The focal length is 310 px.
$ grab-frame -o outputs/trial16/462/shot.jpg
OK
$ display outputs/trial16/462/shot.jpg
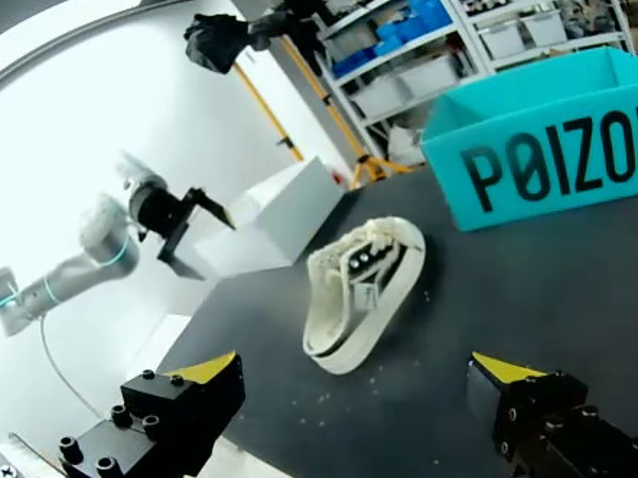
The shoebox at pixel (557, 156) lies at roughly 27.9 centimetres from the camera.
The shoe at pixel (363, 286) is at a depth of 36.8 centimetres.
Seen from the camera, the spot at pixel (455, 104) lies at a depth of 55.2 centimetres.
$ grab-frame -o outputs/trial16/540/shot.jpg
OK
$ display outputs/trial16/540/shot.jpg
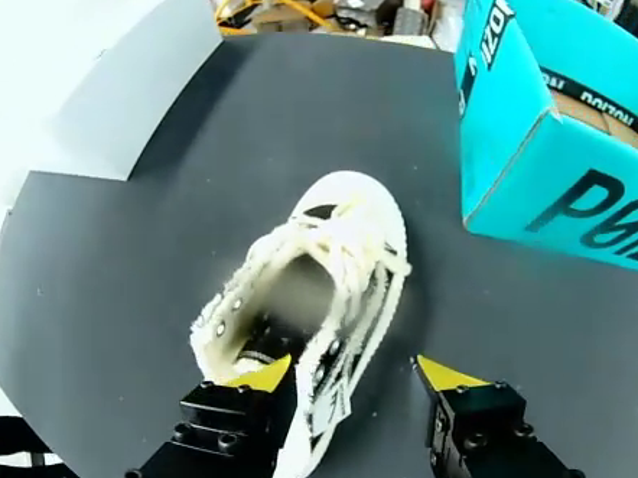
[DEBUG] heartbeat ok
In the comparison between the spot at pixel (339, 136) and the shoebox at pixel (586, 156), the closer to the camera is the shoebox at pixel (586, 156).
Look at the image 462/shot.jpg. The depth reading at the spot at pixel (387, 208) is 63.9 centimetres.
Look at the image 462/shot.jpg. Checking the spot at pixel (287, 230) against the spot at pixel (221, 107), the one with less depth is the spot at pixel (287, 230).
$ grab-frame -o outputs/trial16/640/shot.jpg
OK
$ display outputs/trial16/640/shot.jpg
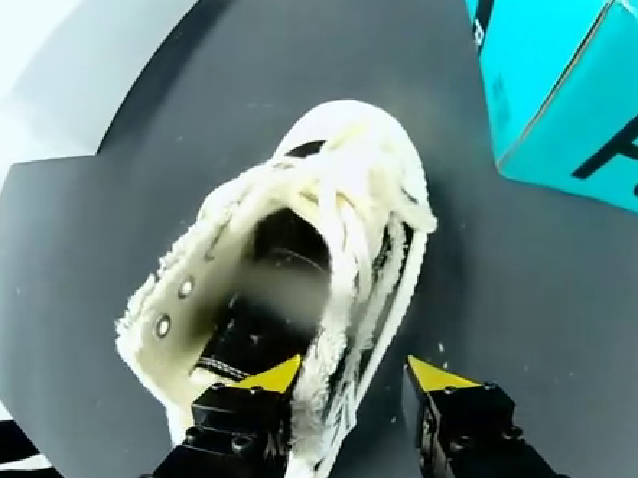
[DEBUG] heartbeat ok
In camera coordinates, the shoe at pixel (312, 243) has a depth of 11.9 centimetres.
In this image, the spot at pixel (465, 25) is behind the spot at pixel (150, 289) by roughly 13.6 centimetres.
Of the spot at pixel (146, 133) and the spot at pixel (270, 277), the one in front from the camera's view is the spot at pixel (270, 277).
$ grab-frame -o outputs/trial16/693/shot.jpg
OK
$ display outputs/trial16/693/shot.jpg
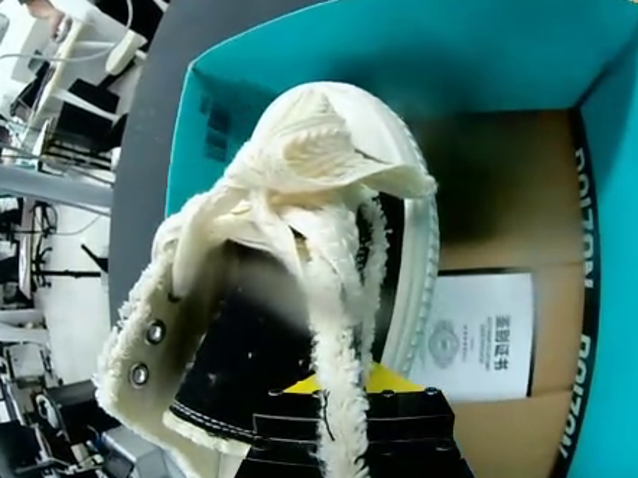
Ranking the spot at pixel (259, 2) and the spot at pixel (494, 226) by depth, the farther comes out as the spot at pixel (259, 2).
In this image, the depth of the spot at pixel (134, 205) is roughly 42.2 centimetres.
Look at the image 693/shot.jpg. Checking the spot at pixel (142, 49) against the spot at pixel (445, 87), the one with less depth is the spot at pixel (445, 87).
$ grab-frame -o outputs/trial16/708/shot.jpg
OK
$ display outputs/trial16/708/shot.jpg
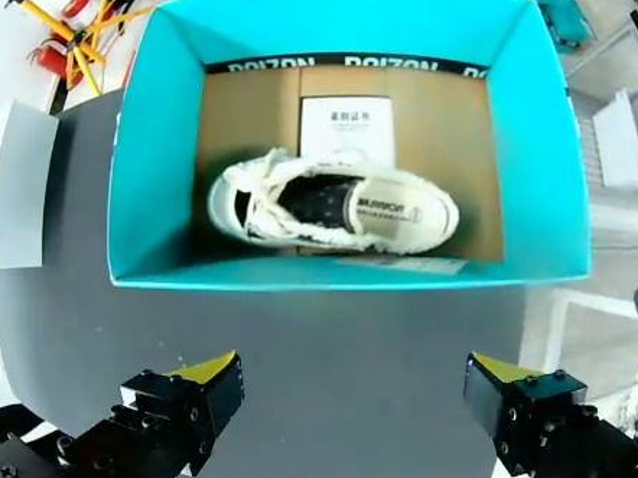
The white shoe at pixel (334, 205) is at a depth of 27.0 centimetres.
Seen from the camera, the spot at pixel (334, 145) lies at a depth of 35.3 centimetres.
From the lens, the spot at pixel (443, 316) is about 33.2 centimetres away.
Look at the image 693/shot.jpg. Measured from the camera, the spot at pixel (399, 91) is 20.8 centimetres away.
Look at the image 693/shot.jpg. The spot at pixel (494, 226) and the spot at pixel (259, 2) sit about 46.2 centimetres from each other.
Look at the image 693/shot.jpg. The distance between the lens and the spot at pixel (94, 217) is 131.5 centimetres.
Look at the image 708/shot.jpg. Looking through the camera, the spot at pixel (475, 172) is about 32.9 centimetres away.
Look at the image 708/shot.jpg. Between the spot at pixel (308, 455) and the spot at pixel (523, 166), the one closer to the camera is the spot at pixel (523, 166).
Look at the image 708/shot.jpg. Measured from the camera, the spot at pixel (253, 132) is 36.2 centimetres away.
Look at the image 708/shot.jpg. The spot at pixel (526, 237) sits 27.0 centimetres from the camera.
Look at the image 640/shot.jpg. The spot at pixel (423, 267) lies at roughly 17.7 centimetres from the camera.
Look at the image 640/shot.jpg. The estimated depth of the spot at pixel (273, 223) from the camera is 12.1 centimetres.
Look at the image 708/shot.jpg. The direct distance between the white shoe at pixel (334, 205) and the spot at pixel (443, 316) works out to 19.1 centimetres.
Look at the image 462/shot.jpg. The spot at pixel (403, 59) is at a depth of 202.4 centimetres.
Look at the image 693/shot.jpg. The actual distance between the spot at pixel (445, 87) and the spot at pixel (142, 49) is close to 216.7 centimetres.
